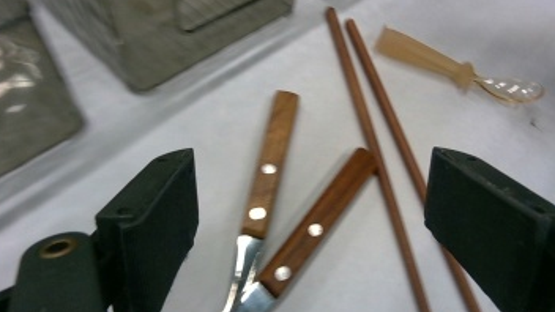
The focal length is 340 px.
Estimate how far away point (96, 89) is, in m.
0.209
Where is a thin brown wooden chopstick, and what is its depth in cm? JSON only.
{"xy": [355, 38], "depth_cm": 27.1}
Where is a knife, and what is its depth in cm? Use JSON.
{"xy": [284, 106], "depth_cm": 21.3}
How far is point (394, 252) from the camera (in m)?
0.184
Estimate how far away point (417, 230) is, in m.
0.193
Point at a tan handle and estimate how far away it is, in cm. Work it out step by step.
Position in the image: (398, 46)
Edge pixels: (378, 37), (473, 77)
Size in pixels = sqrt((473 - 378)^2 + (77 - 37)^2) = 103 px
Physical size: about 8.0 cm
Distance = focal length * physical size / size in pixels = 340 * 8.0 / 103 = 26.4 cm
